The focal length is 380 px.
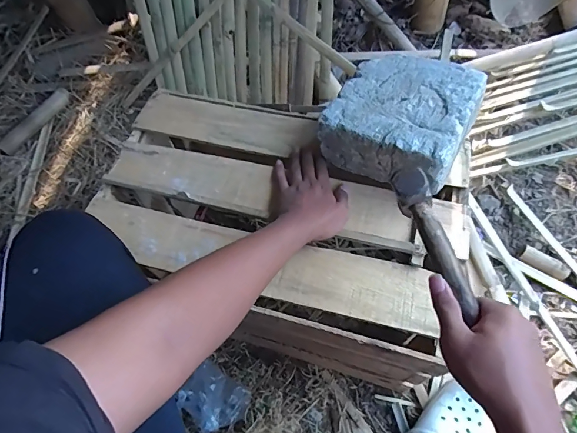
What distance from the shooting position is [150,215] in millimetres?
618

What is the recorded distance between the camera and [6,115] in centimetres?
110.3

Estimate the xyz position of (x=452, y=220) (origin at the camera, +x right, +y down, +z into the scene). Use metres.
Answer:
(0.245, 0.006, 0.572)

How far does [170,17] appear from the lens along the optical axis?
95.2cm

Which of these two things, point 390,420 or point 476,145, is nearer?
point 390,420

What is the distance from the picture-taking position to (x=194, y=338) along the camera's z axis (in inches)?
13.43

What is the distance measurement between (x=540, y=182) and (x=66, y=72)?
132.4cm

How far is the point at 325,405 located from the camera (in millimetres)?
771

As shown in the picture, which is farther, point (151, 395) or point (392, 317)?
point (392, 317)

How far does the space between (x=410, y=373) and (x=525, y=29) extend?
1114 mm

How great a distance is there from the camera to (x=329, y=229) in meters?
0.545

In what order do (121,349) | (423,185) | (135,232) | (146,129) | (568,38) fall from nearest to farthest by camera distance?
(121,349)
(423,185)
(135,232)
(146,129)
(568,38)

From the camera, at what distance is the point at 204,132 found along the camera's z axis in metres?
0.685

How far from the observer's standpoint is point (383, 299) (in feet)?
1.714

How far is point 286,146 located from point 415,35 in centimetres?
80.0

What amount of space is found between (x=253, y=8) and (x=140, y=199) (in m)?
0.531

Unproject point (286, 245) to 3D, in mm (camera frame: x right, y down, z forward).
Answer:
(-3, 36, 475)

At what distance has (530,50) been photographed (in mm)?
1015

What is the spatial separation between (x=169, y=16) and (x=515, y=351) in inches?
39.52

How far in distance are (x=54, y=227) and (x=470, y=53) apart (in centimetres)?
111.9

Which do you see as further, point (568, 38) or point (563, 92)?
point (568, 38)

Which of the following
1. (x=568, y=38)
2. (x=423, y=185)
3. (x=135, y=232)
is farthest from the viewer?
(x=568, y=38)

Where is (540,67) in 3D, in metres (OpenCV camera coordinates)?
(0.668, -0.396, 1.016)
